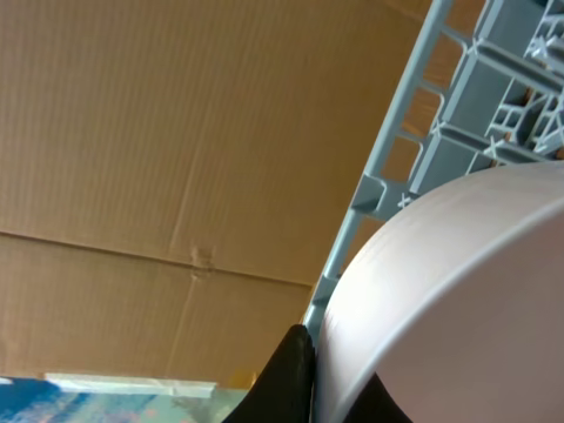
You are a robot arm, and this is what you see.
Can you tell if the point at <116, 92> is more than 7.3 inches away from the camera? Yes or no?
yes
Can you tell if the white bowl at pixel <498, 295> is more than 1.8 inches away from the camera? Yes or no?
yes
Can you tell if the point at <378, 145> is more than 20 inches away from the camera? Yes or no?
no
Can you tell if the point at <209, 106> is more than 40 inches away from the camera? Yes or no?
no
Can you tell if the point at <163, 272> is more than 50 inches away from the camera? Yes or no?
no
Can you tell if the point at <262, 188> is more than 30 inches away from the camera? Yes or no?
no
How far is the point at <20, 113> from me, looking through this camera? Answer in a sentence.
By my estimate, the point at <20, 113> is 16 inches from the camera.
